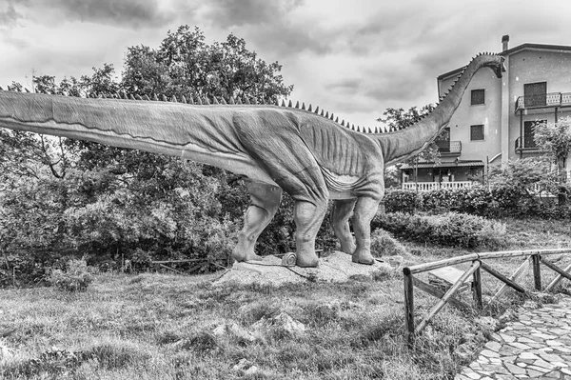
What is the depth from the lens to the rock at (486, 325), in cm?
428.1
